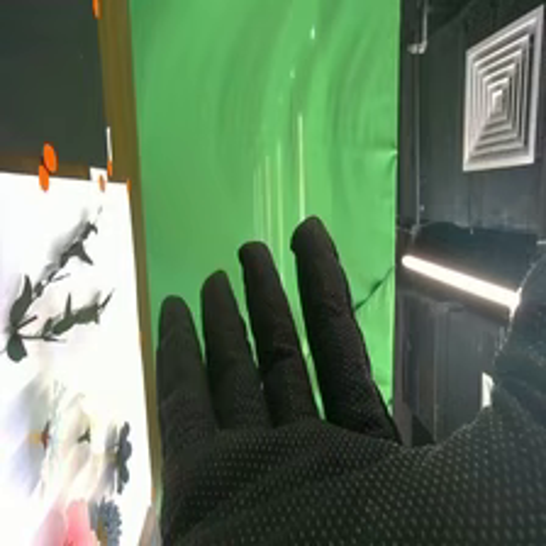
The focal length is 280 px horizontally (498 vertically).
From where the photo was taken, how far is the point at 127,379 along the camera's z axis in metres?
0.385

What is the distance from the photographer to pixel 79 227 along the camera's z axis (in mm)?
284

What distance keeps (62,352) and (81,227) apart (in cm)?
7.9

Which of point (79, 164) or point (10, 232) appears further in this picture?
point (79, 164)

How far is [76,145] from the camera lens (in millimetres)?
286

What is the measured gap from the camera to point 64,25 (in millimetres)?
272

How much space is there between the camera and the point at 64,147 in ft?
0.868

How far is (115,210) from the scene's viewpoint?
0.370 meters

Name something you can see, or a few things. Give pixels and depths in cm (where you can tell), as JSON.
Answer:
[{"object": "dark petalled bloom", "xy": [123, 454]}, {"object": "blue-grey bloom", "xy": [108, 522], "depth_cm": 28.4}, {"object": "pink bloom", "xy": [79, 525]}]

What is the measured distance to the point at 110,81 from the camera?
37.3 centimetres

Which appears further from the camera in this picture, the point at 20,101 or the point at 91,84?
the point at 91,84

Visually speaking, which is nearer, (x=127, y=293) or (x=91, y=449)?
(x=91, y=449)

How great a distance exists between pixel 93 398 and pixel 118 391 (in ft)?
0.194

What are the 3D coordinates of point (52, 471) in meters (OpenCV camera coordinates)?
(-0.186, 0.094, 0.227)

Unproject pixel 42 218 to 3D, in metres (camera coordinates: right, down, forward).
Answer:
(-0.198, -0.025, 0.232)

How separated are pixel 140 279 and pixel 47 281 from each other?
22.0 centimetres

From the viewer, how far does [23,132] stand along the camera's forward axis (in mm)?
214

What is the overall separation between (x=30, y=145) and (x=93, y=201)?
0.313ft
